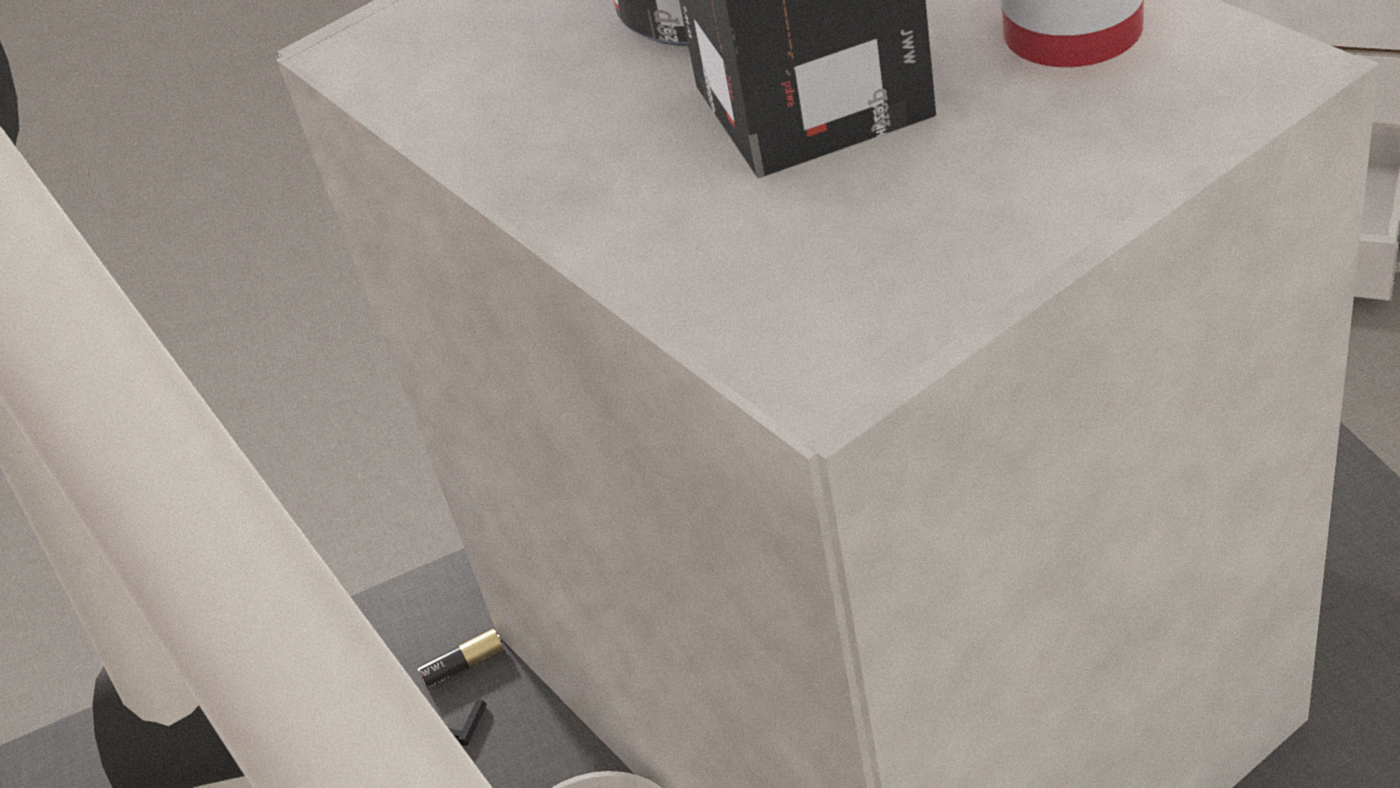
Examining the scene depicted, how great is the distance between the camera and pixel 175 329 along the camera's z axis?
106.20 inches

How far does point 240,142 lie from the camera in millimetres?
3036

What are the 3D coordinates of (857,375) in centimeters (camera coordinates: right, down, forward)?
(5.2, -0.6, 60.3)

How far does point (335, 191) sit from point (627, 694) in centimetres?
29.1

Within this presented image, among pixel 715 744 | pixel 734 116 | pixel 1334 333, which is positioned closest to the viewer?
pixel 734 116

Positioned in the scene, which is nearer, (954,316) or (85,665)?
(954,316)

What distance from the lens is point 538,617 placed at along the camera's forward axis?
0.987 meters

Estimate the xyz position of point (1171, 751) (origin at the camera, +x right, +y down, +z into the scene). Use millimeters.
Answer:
(225, 171, 864)

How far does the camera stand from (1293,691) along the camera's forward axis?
92.6 cm

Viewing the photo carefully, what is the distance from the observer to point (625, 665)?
2.937ft

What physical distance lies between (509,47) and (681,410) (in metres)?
0.224

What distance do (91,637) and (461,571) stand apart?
36.4 cm

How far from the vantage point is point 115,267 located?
2.837m

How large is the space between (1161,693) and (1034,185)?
0.930 feet

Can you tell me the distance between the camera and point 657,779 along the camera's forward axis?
0.969 m

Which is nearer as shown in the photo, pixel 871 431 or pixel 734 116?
pixel 871 431

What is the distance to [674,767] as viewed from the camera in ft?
3.040
